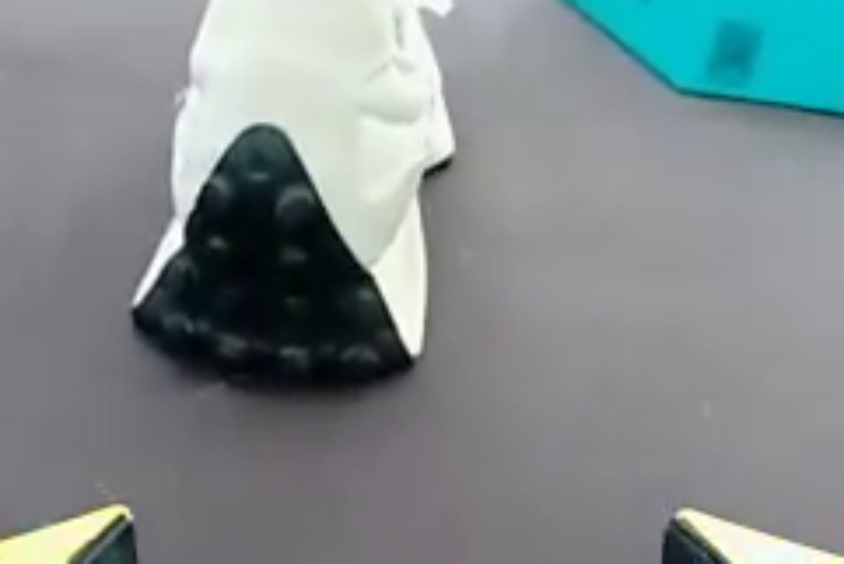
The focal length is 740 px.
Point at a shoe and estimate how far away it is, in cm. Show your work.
Position in the image: (288, 278)
Edge pixels: (178, 127), (420, 183)
Apparent span = sqrt((420 - 178)**2 + (183 - 127)**2) = 248 px
True span ~ 6.7 cm
Distance from the camera = focal length * true span / apparent span = 740 * 6.7 / 248 = 20.0 cm
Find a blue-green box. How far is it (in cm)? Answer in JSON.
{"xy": [740, 5], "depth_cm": 47.6}
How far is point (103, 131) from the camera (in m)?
0.355
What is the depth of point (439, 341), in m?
0.241
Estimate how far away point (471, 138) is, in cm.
38.8
